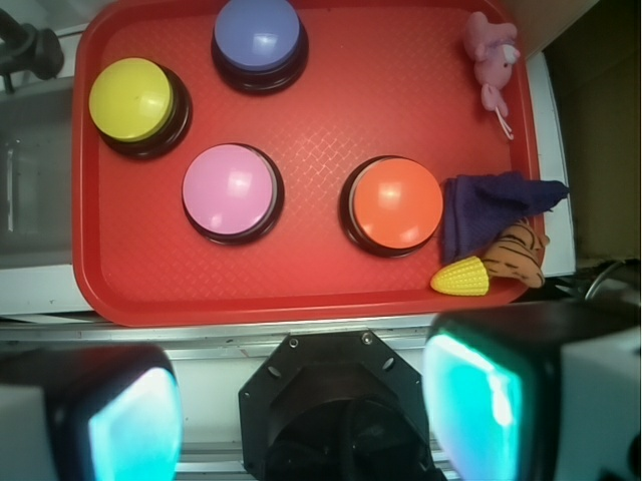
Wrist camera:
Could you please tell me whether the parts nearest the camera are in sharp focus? No, the glowing gripper parts at the bottom are blurry.
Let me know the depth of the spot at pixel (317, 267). 294 mm.
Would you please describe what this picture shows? Seen from above, four round, coloured push buttons sit with a pink toy, a purple cloth, a yellow corn-shaped toy and a brown striped item, with parts of a gripper in the foreground.
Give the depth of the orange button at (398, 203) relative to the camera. 261 mm.
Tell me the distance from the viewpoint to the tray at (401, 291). 293 mm.
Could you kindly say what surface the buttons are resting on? They are resting on a red plastic tray with rounded corners.
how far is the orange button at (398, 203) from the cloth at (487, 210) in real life 81 mm.
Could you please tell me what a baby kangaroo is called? A joey
